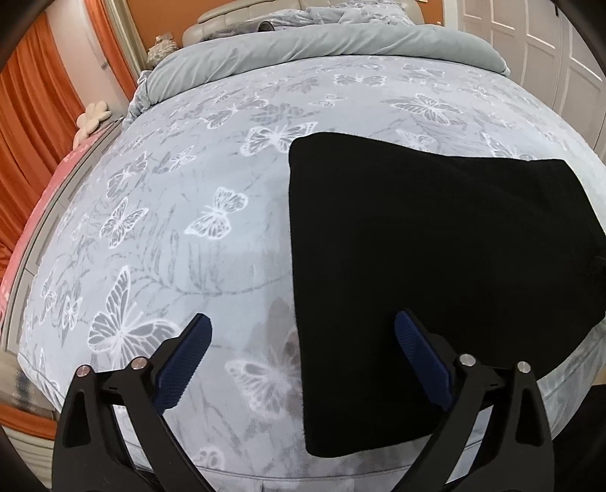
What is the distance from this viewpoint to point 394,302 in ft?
0.403

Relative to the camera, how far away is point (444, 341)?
3.00 inches

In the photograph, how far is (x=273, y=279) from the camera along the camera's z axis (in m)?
0.187

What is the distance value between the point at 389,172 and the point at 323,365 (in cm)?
14.2

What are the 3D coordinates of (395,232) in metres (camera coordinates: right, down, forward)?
(0.060, -0.008, 0.141)

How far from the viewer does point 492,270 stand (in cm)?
12.0

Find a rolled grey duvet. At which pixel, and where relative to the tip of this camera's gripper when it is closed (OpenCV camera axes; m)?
(321, 49), offset (0.076, -0.772, 0.512)

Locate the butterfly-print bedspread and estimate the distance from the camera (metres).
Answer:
[189,189], 0.283 metres

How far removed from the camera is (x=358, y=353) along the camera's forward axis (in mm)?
114

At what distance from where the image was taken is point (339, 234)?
0.149 m

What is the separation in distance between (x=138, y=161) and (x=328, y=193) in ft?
1.540

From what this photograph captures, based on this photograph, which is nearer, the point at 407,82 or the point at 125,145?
the point at 407,82

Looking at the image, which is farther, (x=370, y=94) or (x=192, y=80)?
(x=192, y=80)

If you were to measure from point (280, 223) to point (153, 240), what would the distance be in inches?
6.34

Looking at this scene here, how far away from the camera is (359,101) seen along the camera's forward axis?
35.2cm

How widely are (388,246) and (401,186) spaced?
0.052m

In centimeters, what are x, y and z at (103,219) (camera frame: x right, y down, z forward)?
(-35.6, -4.8, 30.6)

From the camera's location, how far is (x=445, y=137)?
25.8cm

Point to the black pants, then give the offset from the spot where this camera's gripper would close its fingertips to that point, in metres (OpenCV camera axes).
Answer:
[435,265], offset (0.084, -0.023, -0.002)
